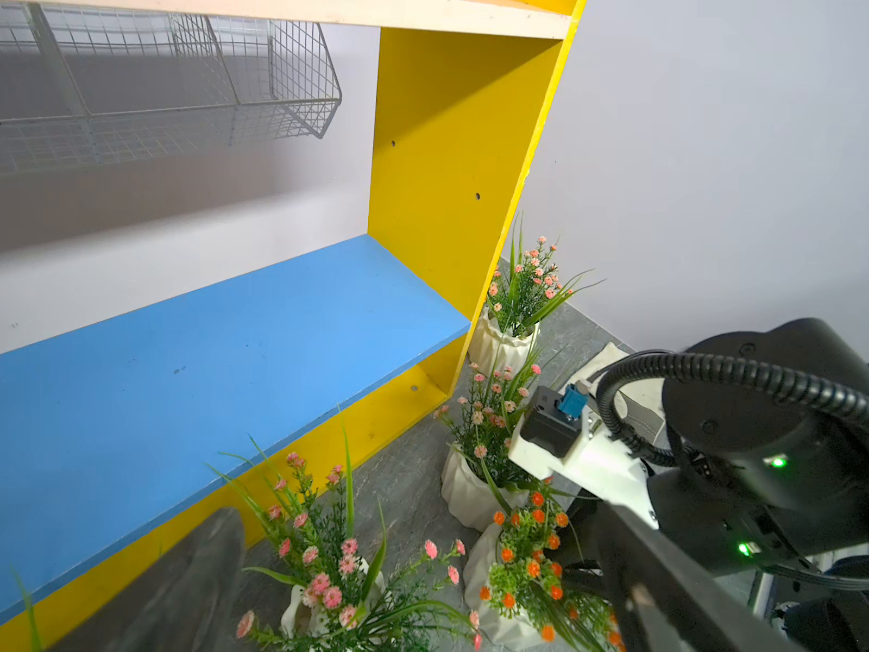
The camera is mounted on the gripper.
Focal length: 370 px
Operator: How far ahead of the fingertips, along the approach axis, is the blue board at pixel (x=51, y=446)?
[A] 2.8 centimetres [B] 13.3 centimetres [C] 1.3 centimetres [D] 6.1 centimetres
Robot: B
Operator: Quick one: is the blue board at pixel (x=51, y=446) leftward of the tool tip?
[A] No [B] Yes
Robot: B
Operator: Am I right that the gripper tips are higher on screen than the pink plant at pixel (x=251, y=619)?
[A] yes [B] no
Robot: A
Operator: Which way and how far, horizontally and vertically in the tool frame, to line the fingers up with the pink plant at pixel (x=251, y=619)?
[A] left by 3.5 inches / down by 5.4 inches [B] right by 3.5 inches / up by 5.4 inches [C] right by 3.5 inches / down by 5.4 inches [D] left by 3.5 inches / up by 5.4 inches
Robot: A
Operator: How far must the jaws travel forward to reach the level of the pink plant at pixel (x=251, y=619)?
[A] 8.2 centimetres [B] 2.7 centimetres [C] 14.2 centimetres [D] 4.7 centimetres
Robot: D
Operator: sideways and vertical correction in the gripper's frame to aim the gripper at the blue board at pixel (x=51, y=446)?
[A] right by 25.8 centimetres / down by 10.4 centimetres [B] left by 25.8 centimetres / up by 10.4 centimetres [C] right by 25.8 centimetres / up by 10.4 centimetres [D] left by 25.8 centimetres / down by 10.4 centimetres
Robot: D
